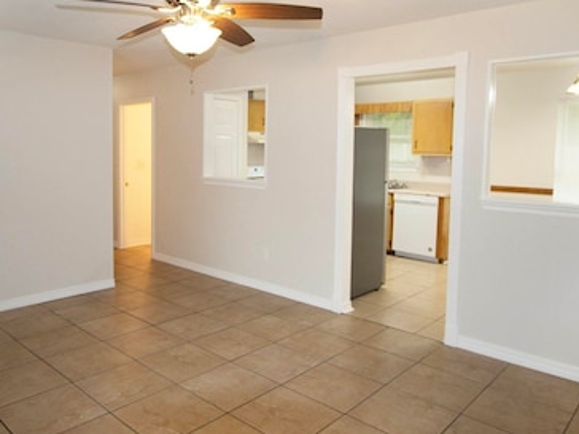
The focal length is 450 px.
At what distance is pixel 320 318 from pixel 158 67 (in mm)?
3709

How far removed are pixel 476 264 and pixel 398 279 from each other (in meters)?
2.02

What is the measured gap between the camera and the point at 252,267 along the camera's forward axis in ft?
16.6

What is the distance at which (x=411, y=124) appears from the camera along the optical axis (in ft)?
22.3

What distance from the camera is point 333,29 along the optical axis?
381cm

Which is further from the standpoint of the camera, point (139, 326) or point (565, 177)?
point (565, 177)

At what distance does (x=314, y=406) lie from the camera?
285cm

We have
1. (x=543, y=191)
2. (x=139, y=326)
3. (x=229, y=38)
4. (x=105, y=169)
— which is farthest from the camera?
(x=543, y=191)

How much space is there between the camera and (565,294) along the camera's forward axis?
3289 mm

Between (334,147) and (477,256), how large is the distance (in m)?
1.51

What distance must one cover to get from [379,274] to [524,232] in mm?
1985

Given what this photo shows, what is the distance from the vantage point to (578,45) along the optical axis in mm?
2987

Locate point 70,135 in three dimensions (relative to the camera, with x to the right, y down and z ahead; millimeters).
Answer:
(-2233, -832, 4387)

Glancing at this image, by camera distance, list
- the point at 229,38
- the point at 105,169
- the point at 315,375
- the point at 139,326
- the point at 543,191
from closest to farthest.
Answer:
the point at 229,38 < the point at 315,375 < the point at 139,326 < the point at 105,169 < the point at 543,191

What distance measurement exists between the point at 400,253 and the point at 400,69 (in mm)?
3438

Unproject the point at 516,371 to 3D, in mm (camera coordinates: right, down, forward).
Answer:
(1563, 1052, 3421)

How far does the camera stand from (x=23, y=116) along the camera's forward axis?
4.02 metres

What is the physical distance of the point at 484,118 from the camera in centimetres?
341

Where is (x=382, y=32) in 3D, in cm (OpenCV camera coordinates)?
(78, -158, 379)

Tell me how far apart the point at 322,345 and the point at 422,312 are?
4.23 feet

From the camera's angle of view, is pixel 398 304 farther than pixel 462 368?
Yes

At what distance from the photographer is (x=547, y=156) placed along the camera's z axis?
18.2 ft

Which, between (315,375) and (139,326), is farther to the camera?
(139,326)
